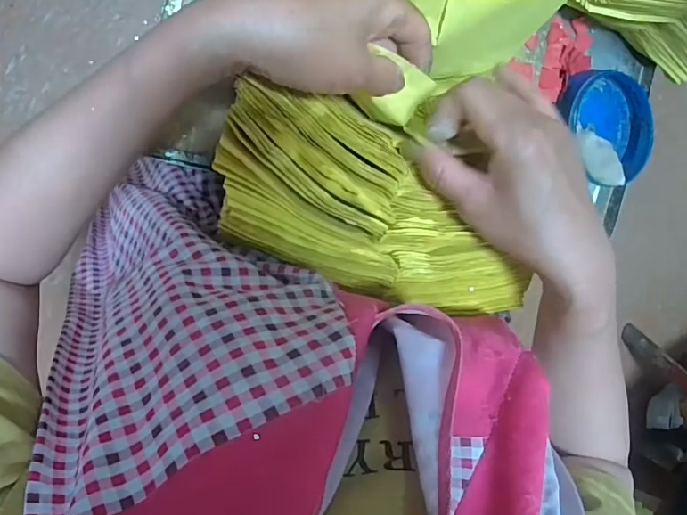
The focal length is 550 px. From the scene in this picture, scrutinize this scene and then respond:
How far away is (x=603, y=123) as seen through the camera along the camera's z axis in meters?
0.50

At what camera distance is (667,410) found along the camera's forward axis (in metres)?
1.19

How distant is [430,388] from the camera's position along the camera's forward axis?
0.25m

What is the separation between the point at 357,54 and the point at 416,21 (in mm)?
48

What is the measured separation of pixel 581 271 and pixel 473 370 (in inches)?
3.21

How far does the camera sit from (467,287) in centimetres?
35.5

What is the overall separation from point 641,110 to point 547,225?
1.041 ft

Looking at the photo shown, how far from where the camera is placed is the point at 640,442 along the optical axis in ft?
4.12

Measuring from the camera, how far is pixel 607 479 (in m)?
0.31

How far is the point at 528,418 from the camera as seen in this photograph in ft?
0.79

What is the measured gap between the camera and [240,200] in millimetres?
300

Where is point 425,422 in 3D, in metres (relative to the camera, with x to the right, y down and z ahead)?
(0.037, 0.074, 0.238)

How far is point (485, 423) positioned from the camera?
0.833 ft

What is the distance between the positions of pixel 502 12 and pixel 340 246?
0.18 meters

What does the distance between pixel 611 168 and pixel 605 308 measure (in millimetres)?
239

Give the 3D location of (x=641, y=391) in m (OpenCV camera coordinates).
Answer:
(0.783, 0.340, 1.246)

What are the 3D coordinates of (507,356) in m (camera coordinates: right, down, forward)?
(0.088, 0.052, 0.279)
